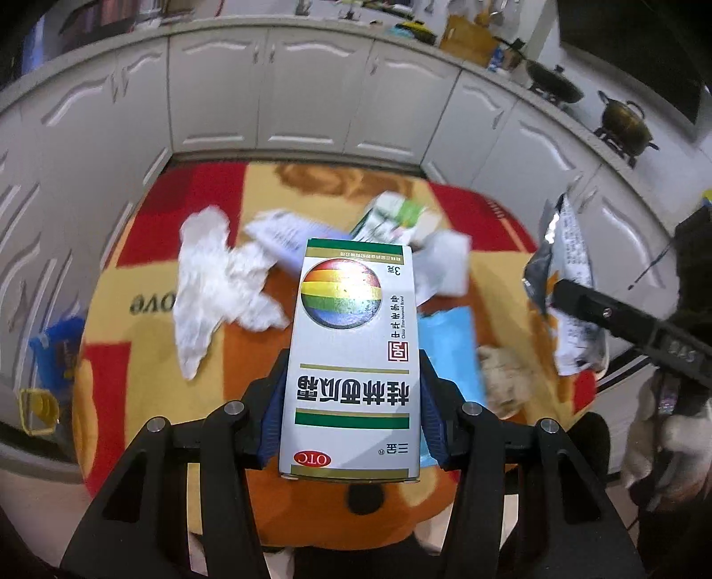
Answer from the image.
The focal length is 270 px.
Along the camera's viewing axis, the spot at pixel x=467, y=148 is 1056 mm out.
In this photo, of the spot at pixel x=385, y=466 and the spot at pixel x=448, y=299, the more distant one is the spot at pixel x=448, y=299.
Measured from the camera, the spot at pixel x=364, y=134 is 1260 mm away.
The spot at pixel x=403, y=233 has a depth from the camera of 248 mm.
The distance of the spot at pixel x=364, y=134 from the spot at pixel x=424, y=154 is about 385 mm.
